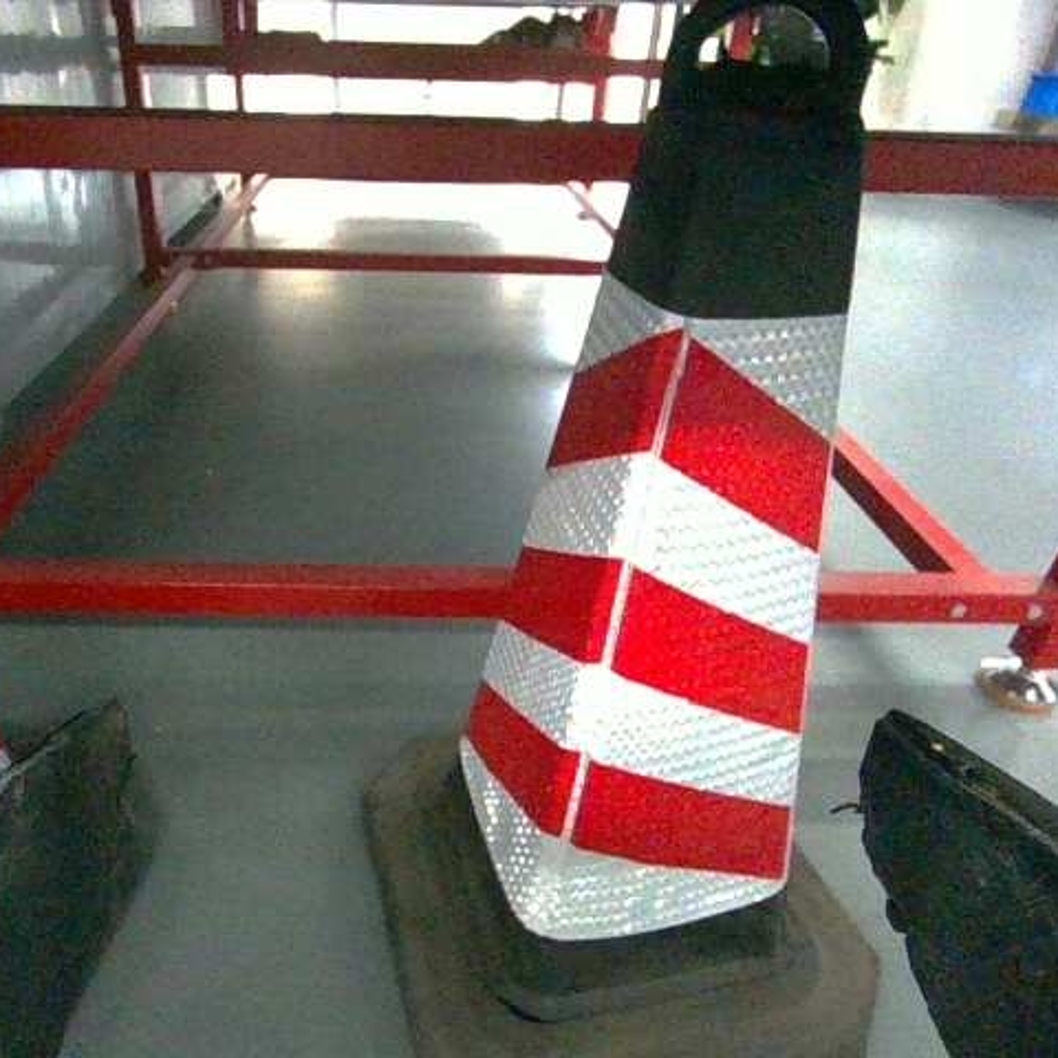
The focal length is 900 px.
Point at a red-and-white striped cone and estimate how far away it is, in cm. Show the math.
Location: (631, 743)
Edge pixels: (549, 460), (825, 490)
Size in pixels = √((825 - 549)² + (490 - 460)²) = 278 px
True size ≈ 16.3 cm
Distance = focal length × true size / size in pixels = 900 × 16.3 / 278 = 52.8 cm
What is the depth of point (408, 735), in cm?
90.4
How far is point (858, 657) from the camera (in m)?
1.037
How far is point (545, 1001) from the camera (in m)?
0.626
